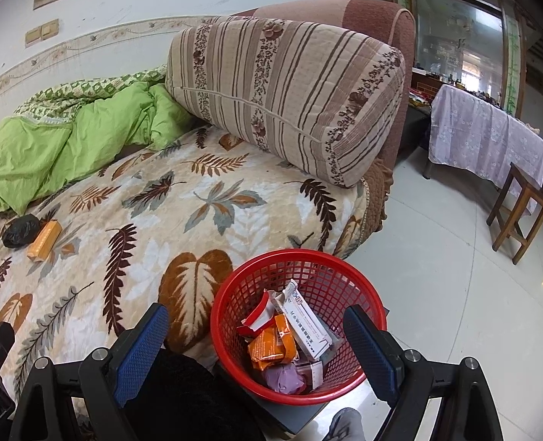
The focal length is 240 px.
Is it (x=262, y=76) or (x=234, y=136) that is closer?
(x=262, y=76)

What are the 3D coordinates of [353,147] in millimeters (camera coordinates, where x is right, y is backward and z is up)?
(149, -391, 133)

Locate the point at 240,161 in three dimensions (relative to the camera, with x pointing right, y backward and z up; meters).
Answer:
(-0.078, -0.598, 0.156)

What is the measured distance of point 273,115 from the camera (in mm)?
502

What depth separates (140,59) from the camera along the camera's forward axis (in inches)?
31.64

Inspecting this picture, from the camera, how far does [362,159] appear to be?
1.373ft

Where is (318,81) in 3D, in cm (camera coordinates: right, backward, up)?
(9.2, -38.4, 26.5)

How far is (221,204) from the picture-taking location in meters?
0.431

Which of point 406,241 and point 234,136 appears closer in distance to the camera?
point 234,136

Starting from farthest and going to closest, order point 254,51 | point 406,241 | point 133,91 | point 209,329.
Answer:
point 406,241 > point 133,91 > point 254,51 > point 209,329

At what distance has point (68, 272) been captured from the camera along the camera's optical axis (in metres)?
0.287

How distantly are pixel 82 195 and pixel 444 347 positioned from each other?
4.149 ft

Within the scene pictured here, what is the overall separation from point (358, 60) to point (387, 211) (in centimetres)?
100.5

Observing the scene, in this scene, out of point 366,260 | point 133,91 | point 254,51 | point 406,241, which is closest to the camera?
point 254,51

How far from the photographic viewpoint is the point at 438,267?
34.15 inches

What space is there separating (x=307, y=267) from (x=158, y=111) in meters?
0.717

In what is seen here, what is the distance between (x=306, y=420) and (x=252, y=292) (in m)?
0.244

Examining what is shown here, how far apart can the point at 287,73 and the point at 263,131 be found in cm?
17.7

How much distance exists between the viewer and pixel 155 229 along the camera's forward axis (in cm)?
37.5

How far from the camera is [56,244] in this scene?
1.121 feet

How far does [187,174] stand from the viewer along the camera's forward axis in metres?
0.546

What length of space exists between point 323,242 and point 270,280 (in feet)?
0.503

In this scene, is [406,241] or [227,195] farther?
[406,241]
